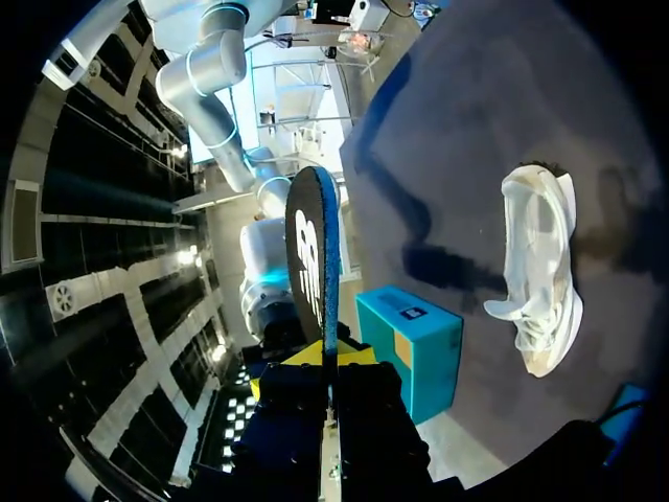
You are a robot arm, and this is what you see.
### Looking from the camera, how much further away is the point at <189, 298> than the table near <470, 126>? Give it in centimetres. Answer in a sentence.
The extra depth of the point at <189, 298> over the table near <470, 126> is 563.7 cm.

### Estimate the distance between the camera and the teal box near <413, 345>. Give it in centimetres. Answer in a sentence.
From the lens, the teal box near <413, 345> is about 38.8 cm away.

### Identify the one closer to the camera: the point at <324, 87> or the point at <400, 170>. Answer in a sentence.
Depth-wise, of the point at <324, 87> and the point at <400, 170>, the nearer is the point at <400, 170>.

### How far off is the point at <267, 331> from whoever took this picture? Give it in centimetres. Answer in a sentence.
From the lens, the point at <267, 331> is about 24.1 cm away.

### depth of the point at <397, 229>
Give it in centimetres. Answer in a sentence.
From the lens, the point at <397, 229> is about 64.7 cm away.

